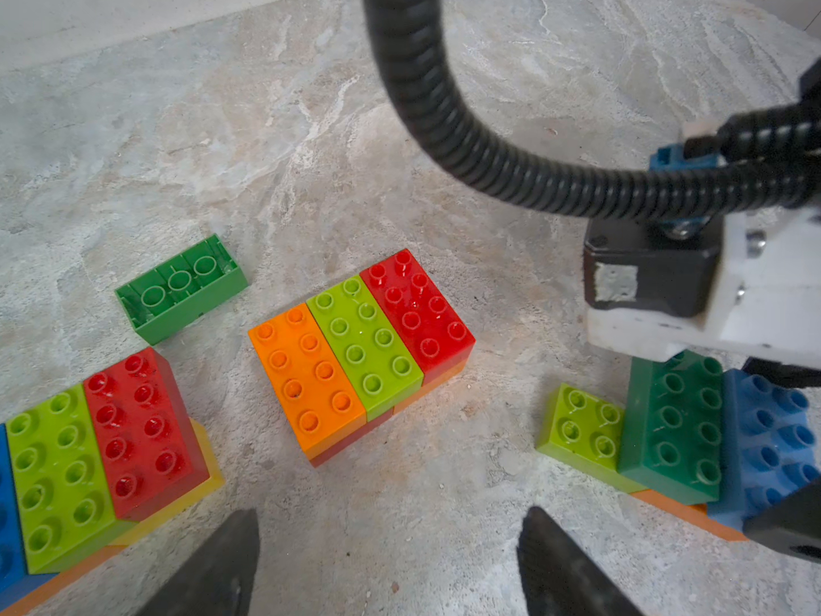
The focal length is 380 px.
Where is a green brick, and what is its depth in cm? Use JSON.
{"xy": [197, 279], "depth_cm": 22.6}
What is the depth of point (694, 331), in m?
0.126
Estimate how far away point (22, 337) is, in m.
0.224
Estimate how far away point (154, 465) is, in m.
0.154
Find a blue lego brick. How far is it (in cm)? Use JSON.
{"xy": [769, 440], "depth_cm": 15.3}
